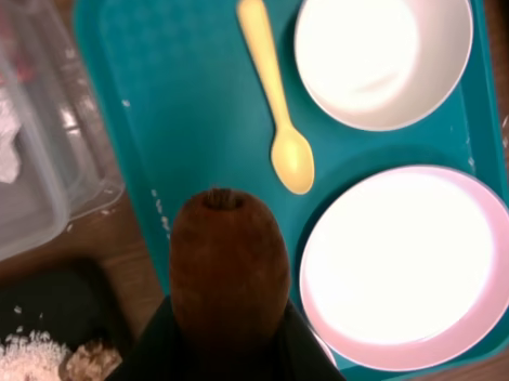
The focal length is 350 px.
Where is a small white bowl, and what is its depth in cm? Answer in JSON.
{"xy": [384, 40], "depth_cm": 27.3}
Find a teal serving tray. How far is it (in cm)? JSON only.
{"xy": [166, 55], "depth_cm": 28.5}
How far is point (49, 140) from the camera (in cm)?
29.5
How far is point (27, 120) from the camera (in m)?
0.20
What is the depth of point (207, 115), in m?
0.29
